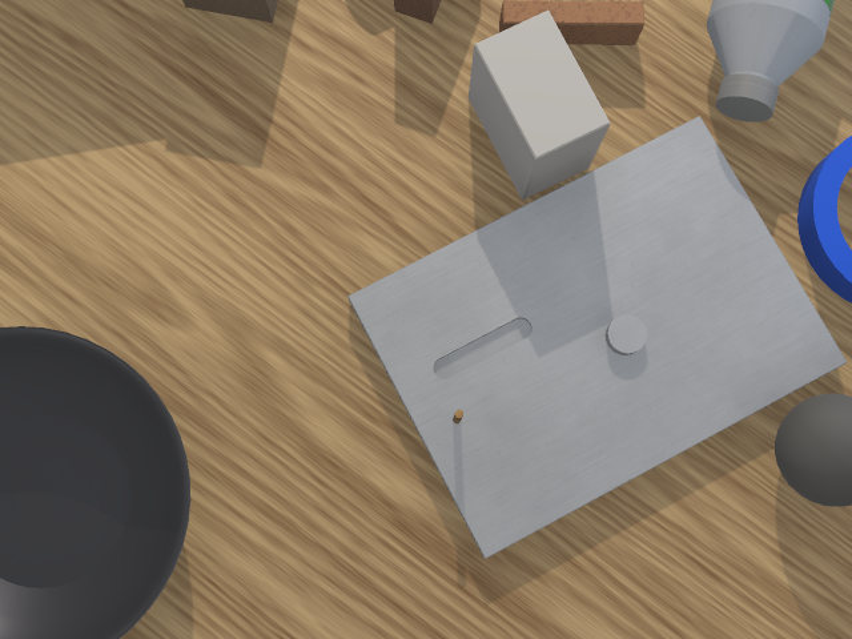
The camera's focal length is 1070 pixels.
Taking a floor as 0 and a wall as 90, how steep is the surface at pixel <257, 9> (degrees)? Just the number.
90
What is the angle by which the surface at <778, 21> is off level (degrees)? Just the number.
32
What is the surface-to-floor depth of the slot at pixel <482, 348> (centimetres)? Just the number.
0.3
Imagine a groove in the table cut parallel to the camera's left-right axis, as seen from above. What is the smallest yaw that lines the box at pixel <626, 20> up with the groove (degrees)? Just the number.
0
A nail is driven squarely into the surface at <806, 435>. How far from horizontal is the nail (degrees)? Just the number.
41
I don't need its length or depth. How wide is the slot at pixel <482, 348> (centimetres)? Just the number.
1.2
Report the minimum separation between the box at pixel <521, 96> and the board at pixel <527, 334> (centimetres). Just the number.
0.5
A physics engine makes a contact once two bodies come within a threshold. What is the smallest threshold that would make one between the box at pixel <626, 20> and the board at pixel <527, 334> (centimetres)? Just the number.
5.6
